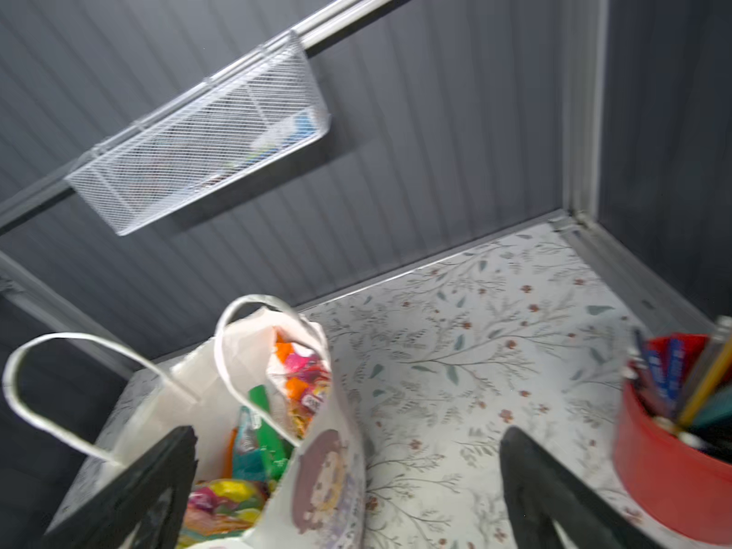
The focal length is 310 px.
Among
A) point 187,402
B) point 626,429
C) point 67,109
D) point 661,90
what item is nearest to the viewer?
point 626,429

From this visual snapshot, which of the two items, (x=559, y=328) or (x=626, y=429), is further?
(x=559, y=328)

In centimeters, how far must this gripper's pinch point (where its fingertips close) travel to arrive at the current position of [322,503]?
22.0

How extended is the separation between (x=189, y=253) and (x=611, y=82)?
817 mm

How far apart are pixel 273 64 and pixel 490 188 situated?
450mm

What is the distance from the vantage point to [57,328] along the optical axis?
2.371 ft

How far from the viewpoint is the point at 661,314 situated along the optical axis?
0.457m

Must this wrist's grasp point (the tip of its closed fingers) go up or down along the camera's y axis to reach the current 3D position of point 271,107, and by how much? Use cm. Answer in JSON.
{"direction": "up", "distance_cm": 26.3}

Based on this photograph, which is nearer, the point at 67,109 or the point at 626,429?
the point at 626,429

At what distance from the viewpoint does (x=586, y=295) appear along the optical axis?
0.498 metres

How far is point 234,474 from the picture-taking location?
344 millimetres

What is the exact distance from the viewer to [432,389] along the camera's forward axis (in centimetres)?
48.9

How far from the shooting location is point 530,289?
0.543 metres

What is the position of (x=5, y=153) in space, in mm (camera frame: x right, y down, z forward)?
(-652, -206, 507)

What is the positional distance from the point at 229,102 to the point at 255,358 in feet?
1.045

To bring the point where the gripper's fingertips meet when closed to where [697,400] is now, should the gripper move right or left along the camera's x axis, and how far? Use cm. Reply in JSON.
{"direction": "right", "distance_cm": 28.3}

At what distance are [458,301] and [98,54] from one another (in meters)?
0.696

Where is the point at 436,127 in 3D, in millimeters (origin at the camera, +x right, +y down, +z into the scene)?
(122, -243, 546)

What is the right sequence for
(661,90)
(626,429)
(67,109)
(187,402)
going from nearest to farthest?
(626,429) < (187,402) < (661,90) < (67,109)

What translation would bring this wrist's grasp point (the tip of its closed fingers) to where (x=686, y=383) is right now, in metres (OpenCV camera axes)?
(0.278, 0.037, 0.185)

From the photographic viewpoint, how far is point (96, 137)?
1.661 ft

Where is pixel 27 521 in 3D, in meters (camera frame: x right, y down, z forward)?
(-0.684, 0.469, 0.586)

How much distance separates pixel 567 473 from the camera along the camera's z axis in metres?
0.075

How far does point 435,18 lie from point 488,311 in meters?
0.435

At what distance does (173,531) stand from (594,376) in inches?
19.26

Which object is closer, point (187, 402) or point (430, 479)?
point (187, 402)

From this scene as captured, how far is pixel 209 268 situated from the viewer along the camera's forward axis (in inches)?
27.57
